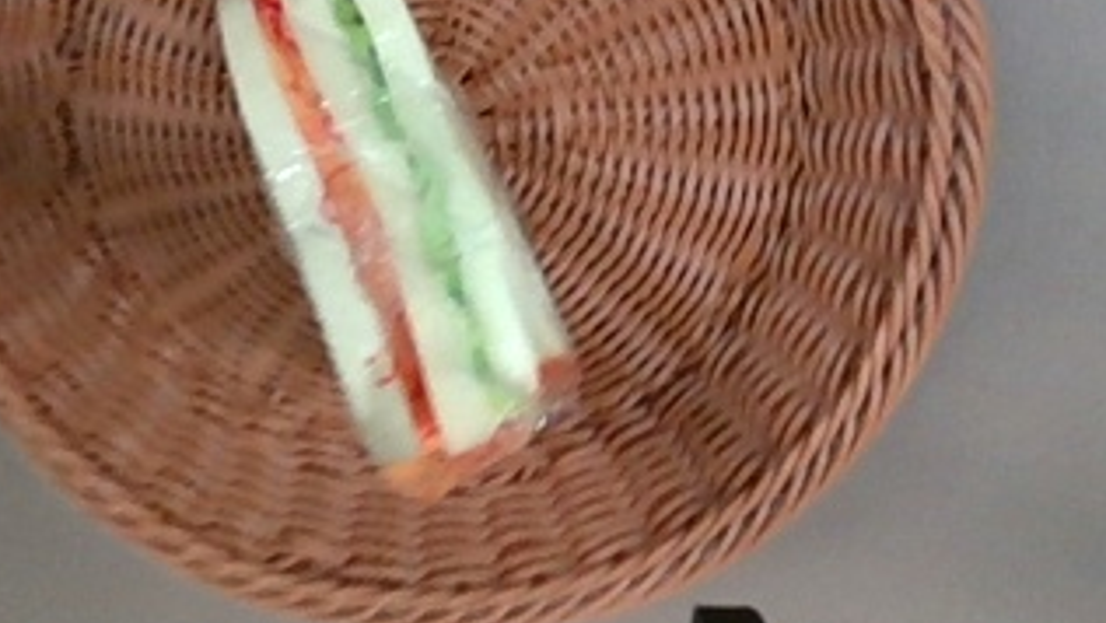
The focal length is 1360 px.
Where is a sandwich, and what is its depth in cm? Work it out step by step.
Pixel: (442, 330)
Edge pixels: (293, 247), (488, 171)
Apparent size = √((488 - 293)² + (247 - 171)²) = 209 px
True size ≈ 5.1 cm
Distance = focal length · true size / apparent size = 1360 · 5.1 / 209 = 33.2 cm
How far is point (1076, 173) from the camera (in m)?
0.397
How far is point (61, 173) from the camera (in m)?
0.411
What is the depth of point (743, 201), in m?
0.393
